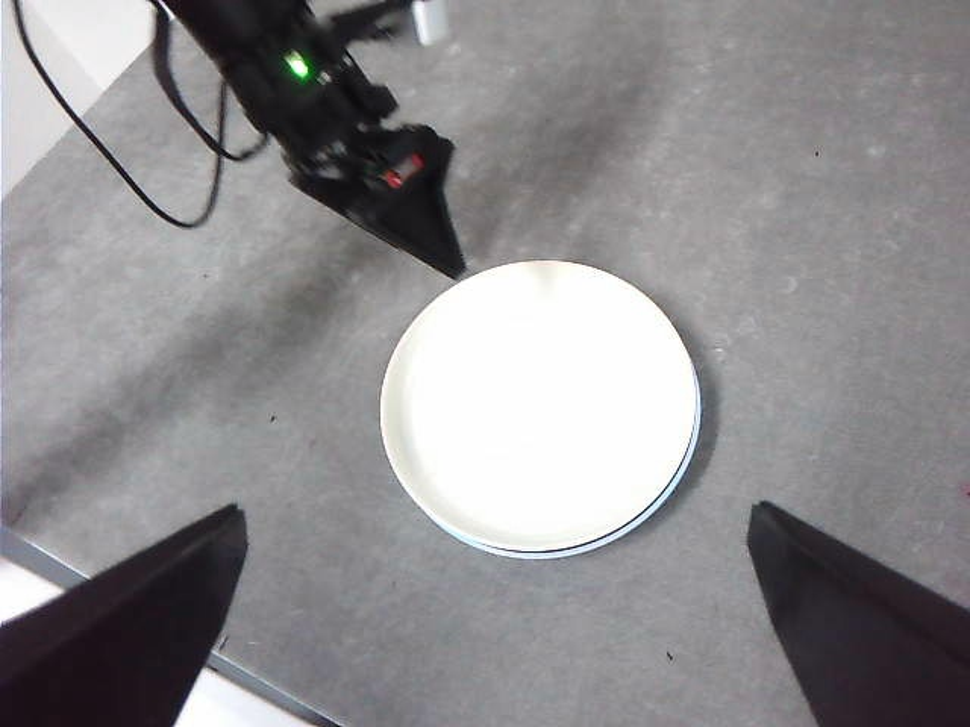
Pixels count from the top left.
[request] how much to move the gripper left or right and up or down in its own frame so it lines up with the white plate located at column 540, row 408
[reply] You'd move 2.9 cm to the right and 12.6 cm down.
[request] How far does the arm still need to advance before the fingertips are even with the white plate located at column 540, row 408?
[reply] Roughly 31.7 cm.
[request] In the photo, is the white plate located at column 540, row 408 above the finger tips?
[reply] Yes.
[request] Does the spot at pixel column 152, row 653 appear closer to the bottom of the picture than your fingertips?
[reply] Yes.
